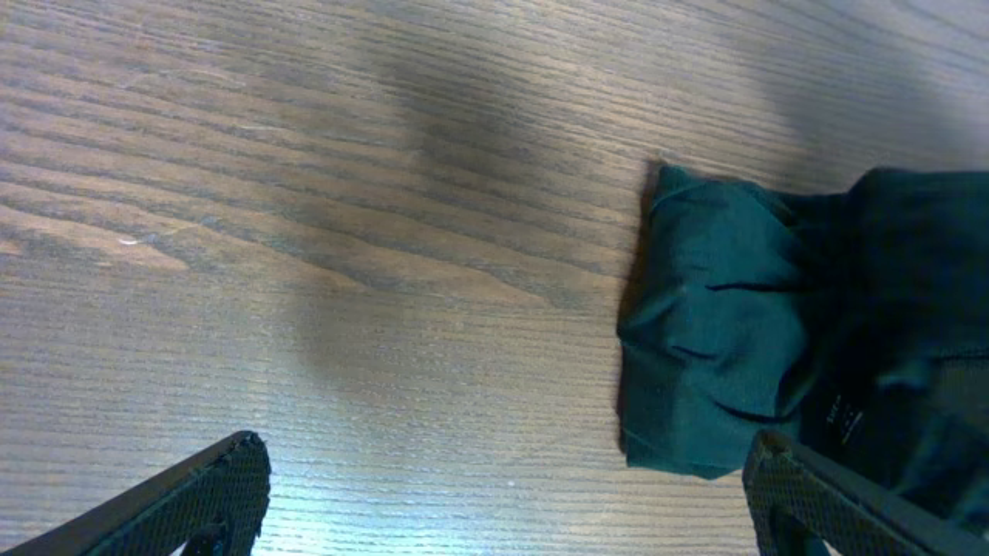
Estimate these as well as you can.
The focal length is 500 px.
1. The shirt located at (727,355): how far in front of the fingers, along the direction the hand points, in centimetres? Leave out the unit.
12.7
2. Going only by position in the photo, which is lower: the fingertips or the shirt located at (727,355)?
the fingertips
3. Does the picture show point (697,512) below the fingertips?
yes
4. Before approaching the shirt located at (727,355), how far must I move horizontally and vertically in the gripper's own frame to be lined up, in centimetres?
right: 10.9 and down: 6.5
